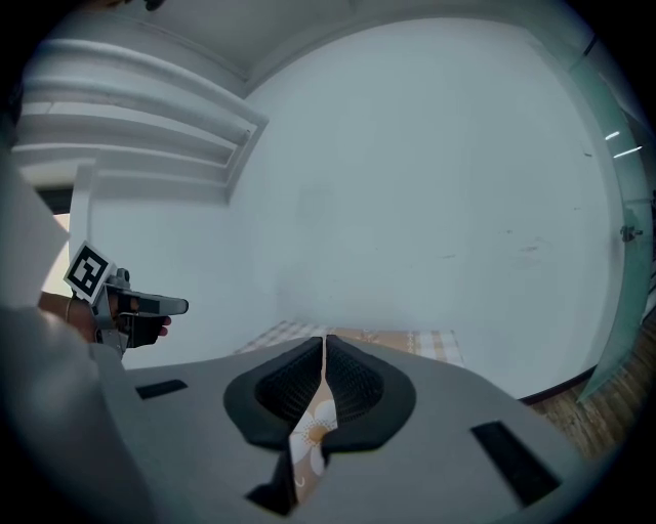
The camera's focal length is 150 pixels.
If I'm looking through this camera, how far away is the spot at (416, 279)? about 56.5cm
What's the camera's distance to the spot at (219, 288)? about 92.2cm
Find the distance between the spot at (289, 328) and the camera. about 70.8cm
The spot at (303, 165) and the spot at (392, 318): which is further from the camera? the spot at (303, 165)
How far is the spot at (303, 165) away from the spot at (300, 130)? about 22.3cm
How far from the camera would you say the spot at (296, 162) is? about 73.2cm
